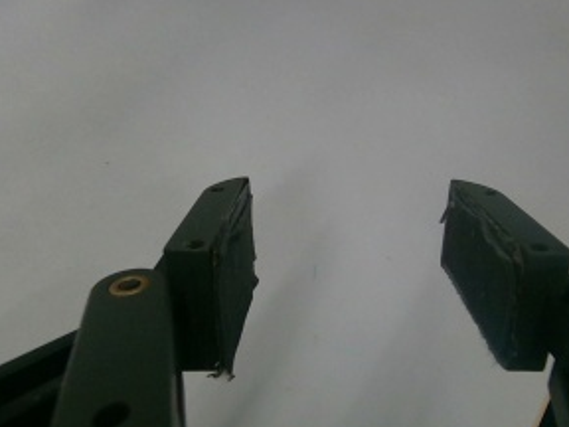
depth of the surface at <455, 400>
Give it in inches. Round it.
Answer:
Around 6 inches.
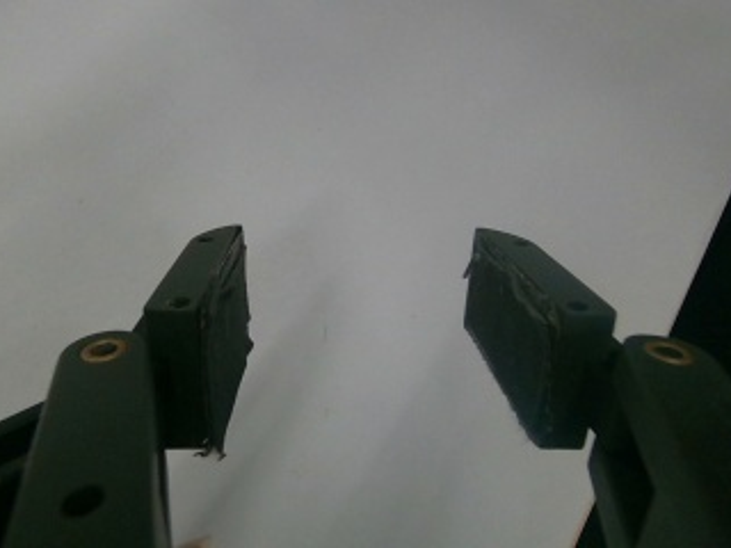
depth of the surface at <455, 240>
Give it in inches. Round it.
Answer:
Around 7 inches.
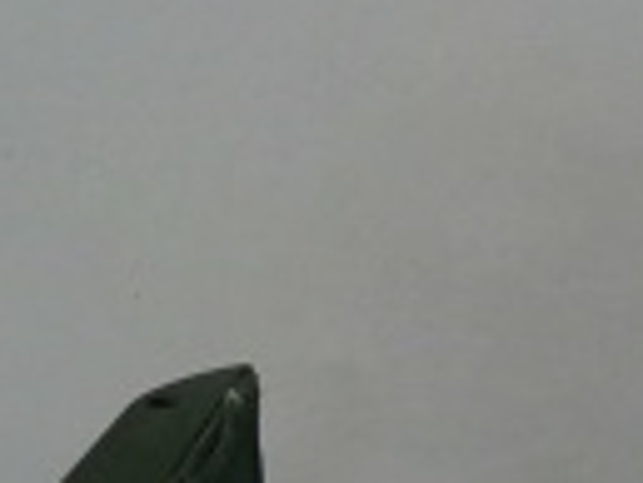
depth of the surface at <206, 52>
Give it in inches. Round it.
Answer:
Around 7 inches.
